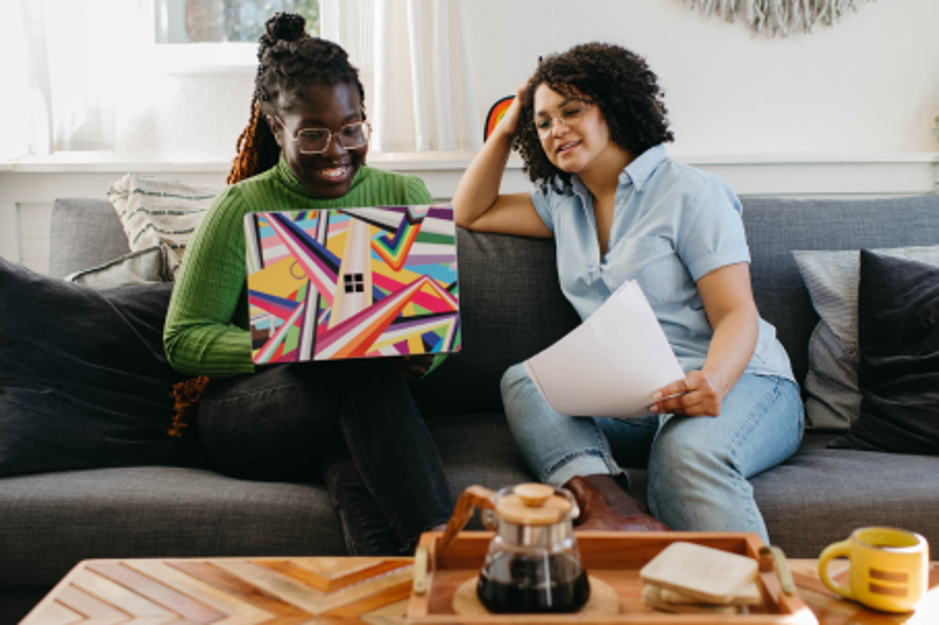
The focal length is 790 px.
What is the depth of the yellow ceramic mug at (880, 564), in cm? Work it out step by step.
Endpoints: (818, 569), (929, 569)
Physical size ≈ 11.5 cm
Apparent size = 929 - 818 = 111 px
Depth = focal length · physical size / apparent size = 790 · 11.5 / 111 = 81.8 cm
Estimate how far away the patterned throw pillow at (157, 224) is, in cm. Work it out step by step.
Endpoints: (220, 187), (172, 277)
Physical size ≈ 22.6 cm
Apparent size = √((220 - 172)² + (277 - 187)²) = 102 px
Depth = focal length · physical size / apparent size = 790 · 22.6 / 102 = 175.0 cm
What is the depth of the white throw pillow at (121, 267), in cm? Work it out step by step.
Endpoints: (65, 280), (169, 250)
Physical size ≈ 22.6 cm
Apparent size = √((169 - 65)² + (280 - 250)²) = 108 px
Depth = focal length · physical size / apparent size = 790 · 22.6 / 108 = 165.3 cm
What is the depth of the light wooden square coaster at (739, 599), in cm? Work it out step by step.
Endpoints: (643, 593), (760, 593)
Physical size ≈ 11.4 cm
Apparent size = 760 - 643 = 117 px
Depth = focal length · physical size / apparent size = 790 · 11.4 / 117 = 77.0 cm
